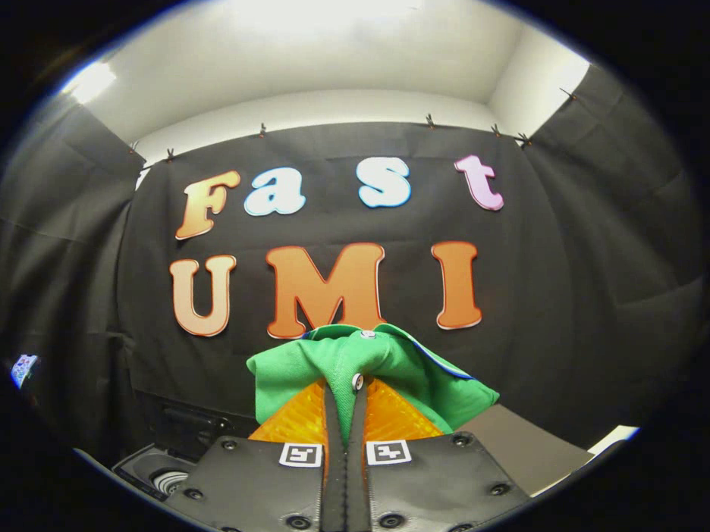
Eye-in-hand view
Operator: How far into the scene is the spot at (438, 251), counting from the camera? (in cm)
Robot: approx. 83.4 centimetres
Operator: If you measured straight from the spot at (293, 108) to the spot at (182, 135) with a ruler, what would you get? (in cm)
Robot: approx. 110.9 centimetres
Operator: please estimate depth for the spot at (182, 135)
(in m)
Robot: approx. 1.520 metres
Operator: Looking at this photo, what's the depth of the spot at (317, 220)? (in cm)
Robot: approx. 84.9 centimetres
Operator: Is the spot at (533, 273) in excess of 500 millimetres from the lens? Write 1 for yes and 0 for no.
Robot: 1
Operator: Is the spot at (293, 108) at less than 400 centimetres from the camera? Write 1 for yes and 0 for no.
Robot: 1
